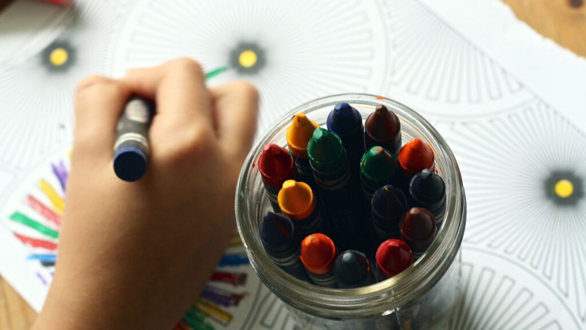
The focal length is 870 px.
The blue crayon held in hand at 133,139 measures 12 mm across.
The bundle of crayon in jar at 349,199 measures 55 mm across.
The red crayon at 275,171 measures 11 mm across.
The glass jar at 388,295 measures 79 mm across.
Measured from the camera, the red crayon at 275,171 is 265 mm away.
